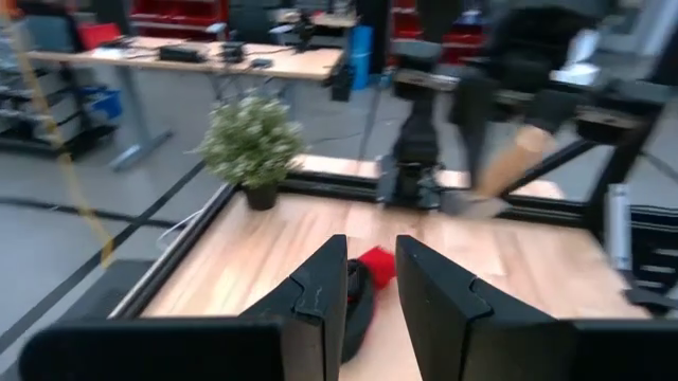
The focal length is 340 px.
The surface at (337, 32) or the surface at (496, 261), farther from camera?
The surface at (337, 32)
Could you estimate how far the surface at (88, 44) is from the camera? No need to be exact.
Approx. 7 feet
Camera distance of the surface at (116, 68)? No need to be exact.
Approx. 8 feet
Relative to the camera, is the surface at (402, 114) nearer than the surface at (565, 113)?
No
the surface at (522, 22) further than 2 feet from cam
No
